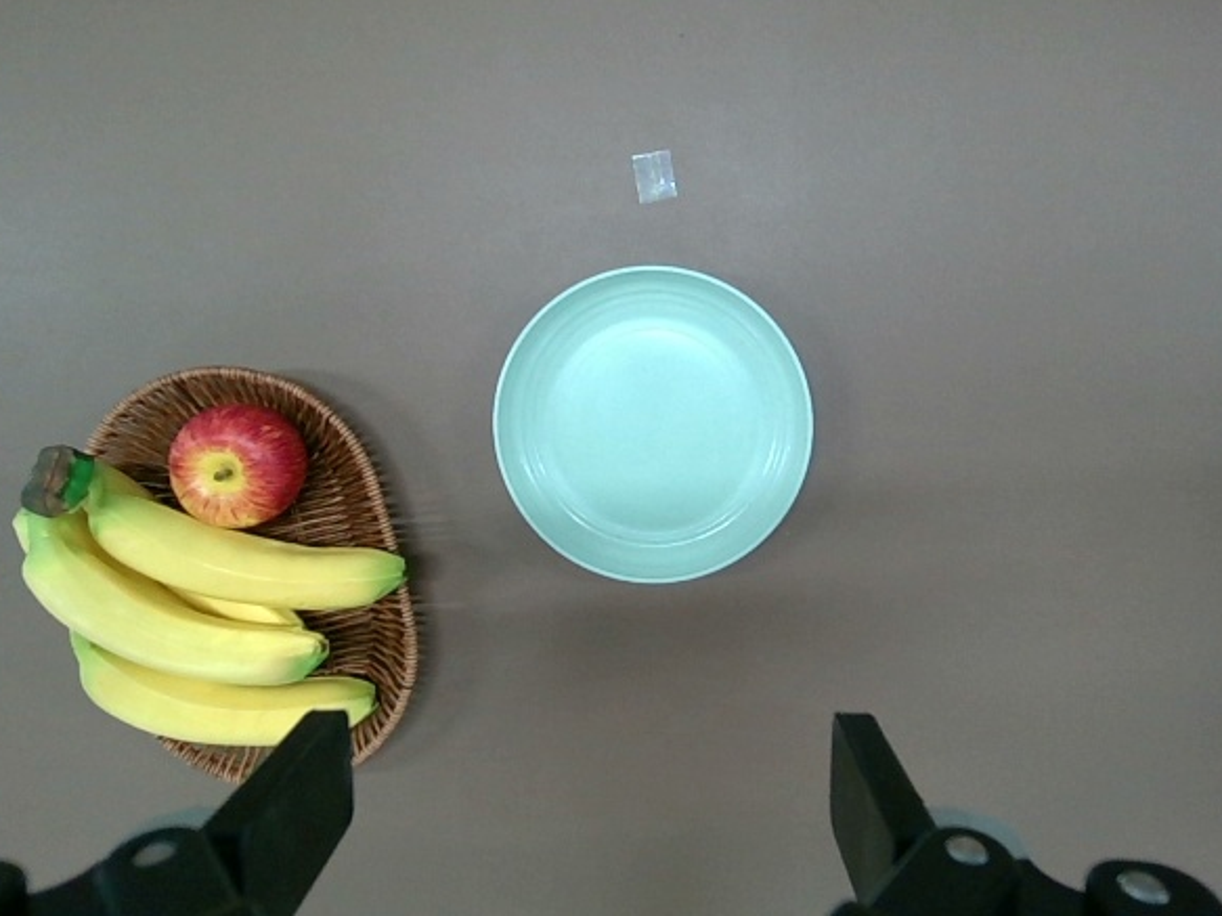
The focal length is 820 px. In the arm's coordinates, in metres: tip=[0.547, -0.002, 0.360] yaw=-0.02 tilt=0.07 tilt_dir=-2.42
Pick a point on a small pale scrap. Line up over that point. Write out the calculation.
Small pale scrap: at (655, 183)
Where the gripper would land: (659, 442)
Error right in the image ≈ -0.001 m
Error up in the image ≈ 0.162 m
Image right, in the arm's axes = (cos(yaw), sin(yaw)) = (cos(-0.02), sin(-0.02)) = (1.000, -0.020)
Image up, in the arm's axes = (-sin(yaw), cos(yaw)) = (0.020, 1.000)
Move = error right × image right + error up × image up = -0.001 × (1.000, -0.020) + 0.162 × (0.020, 1.000) = (0.002, 0.162) m
Goal = tip + move = (0.547, -0.002) + (0.002, 0.162) = (0.549, 0.160) m
Distance to move = √(0.002² + 0.162²) = 0.162 m
Already lined up (within 0.02 m)? 0.162 ≥ 0.02, so no
